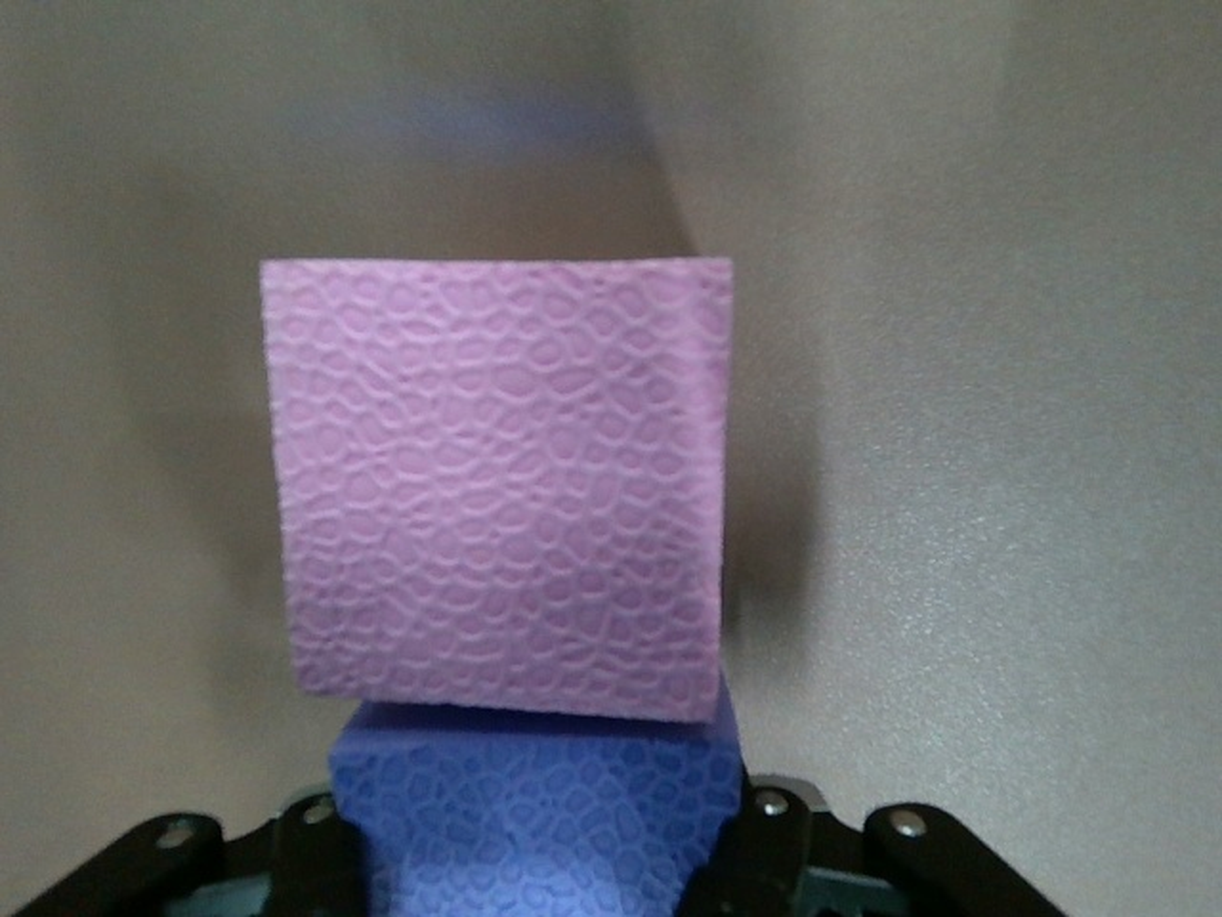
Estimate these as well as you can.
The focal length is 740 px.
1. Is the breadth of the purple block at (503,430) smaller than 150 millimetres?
Yes.
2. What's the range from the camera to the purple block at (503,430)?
9.5 centimetres.
